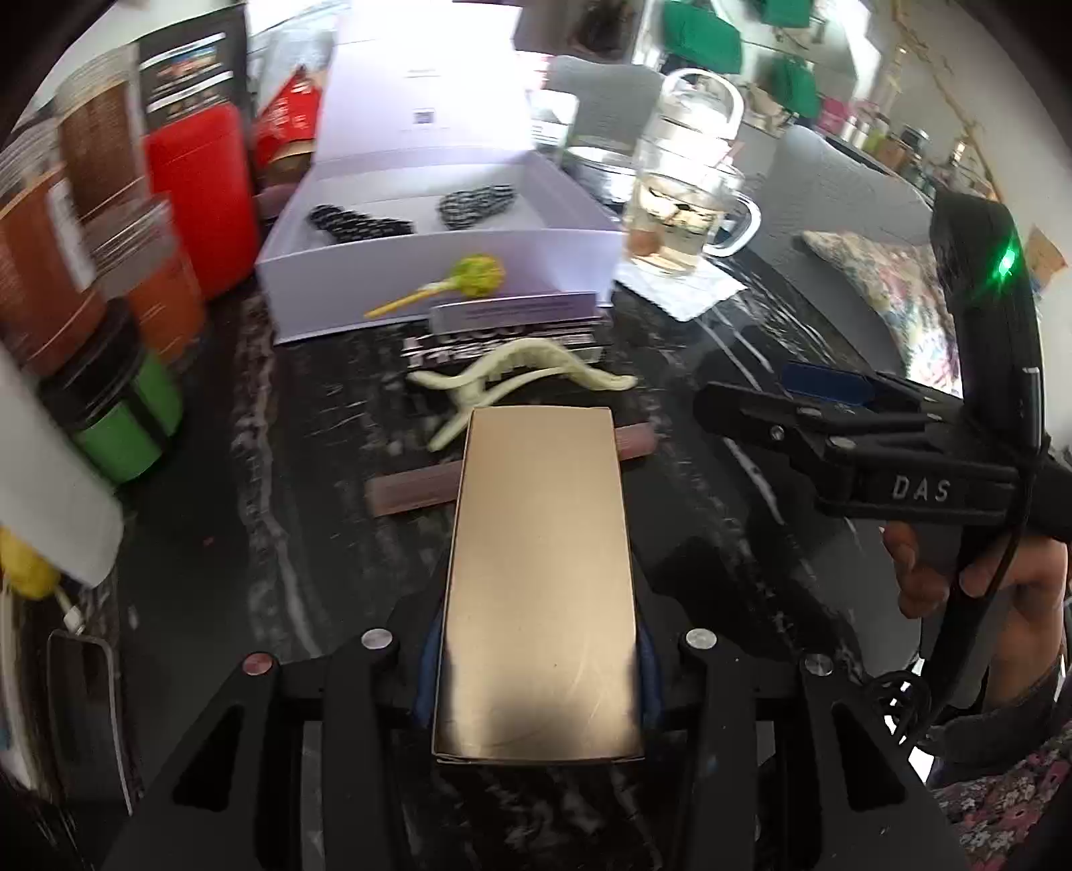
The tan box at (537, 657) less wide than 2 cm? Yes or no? no
